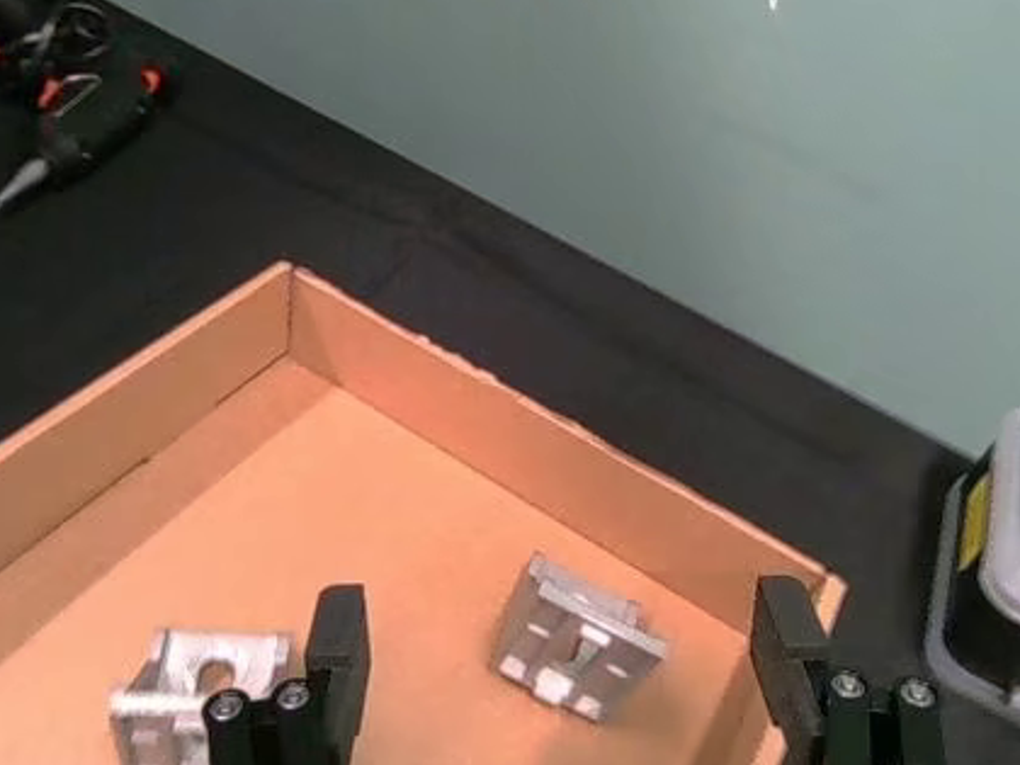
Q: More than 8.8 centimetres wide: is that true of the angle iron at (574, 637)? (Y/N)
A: N
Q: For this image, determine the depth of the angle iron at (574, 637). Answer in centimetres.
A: 23.8
